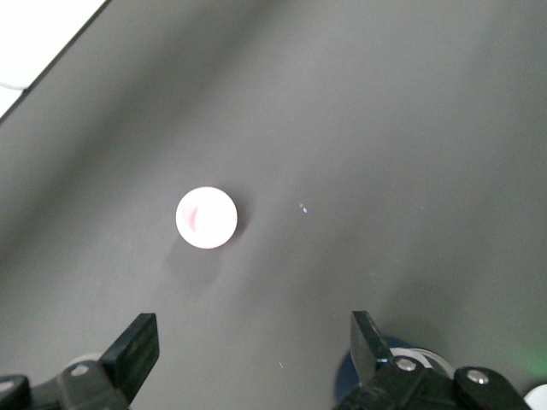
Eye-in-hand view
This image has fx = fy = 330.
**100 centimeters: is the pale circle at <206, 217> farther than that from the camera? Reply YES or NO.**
NO.

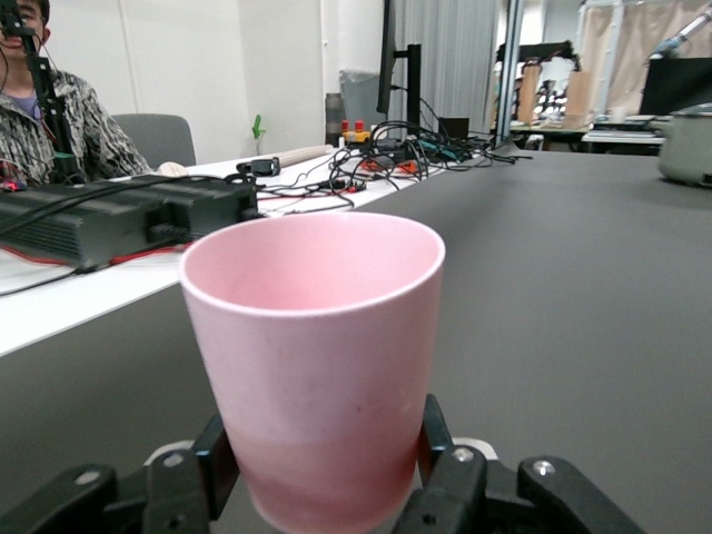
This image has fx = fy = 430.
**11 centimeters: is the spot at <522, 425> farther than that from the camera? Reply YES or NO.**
YES.

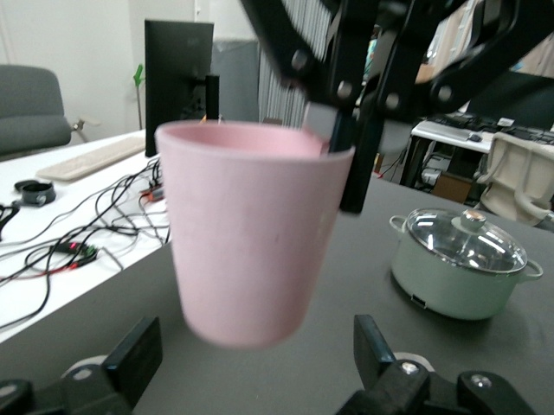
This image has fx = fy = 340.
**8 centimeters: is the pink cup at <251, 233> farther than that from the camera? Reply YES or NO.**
YES.

